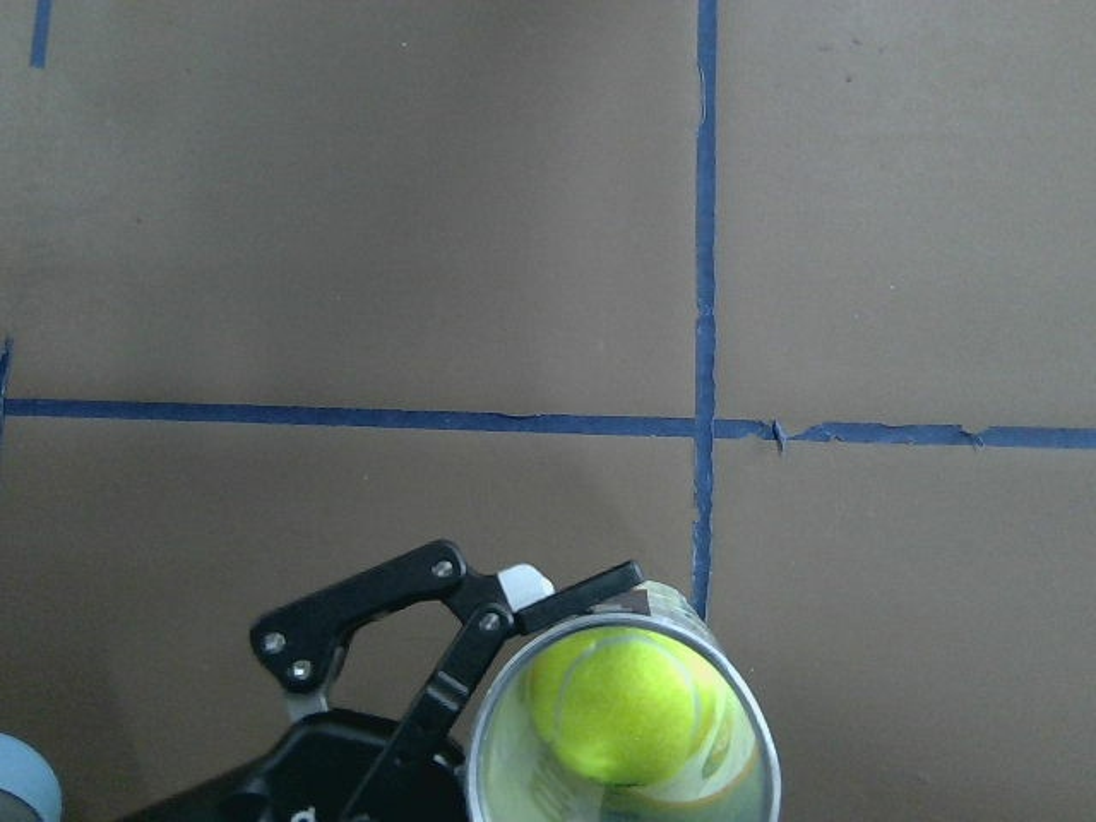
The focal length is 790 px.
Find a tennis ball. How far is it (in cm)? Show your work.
Location: (622, 697)
Endpoints: (582, 774), (653, 631)
Span in the image = √((653 - 582)² + (774 - 631)²) = 160 px
Physical span ≈ 4.6 cm
Depth = focal length · physical span / span in the image = 790 · 4.6 / 160 = 22.7 cm
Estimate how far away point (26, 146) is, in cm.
46.4
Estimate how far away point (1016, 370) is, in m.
0.388
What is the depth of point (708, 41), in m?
0.423
